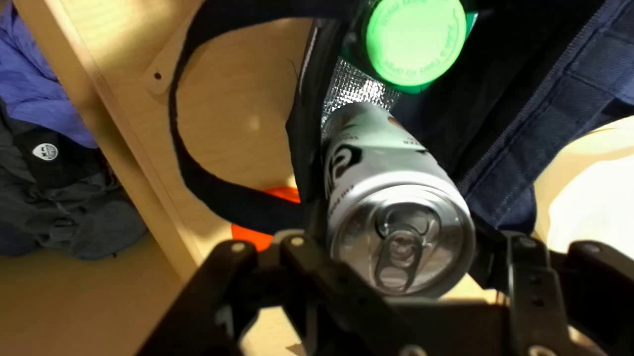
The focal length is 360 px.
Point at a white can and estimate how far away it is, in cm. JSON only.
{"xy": [386, 149], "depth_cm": 16.2}
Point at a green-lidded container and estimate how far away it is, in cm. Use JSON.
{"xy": [416, 41], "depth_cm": 21.2}
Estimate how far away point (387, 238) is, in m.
0.137
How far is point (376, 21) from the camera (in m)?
0.204
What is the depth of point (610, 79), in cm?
18.8
